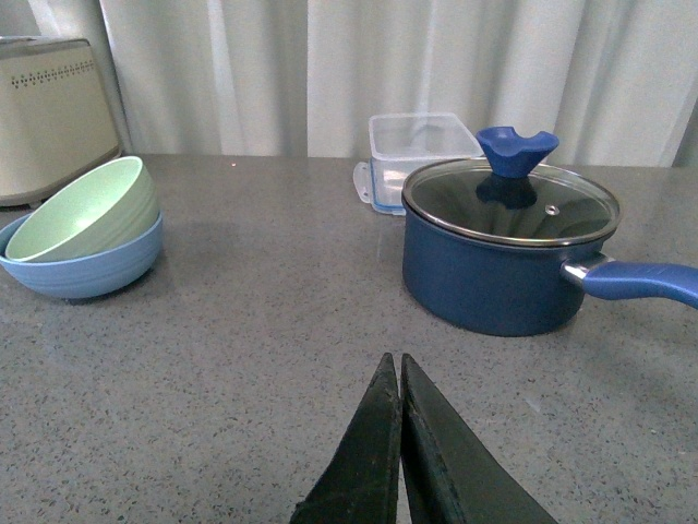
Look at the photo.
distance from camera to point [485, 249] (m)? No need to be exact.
0.30 m
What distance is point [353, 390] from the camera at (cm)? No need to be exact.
30 cm
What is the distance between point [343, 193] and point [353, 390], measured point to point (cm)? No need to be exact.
35 cm
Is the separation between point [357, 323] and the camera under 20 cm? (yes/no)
No
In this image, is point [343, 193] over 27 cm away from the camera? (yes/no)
Yes
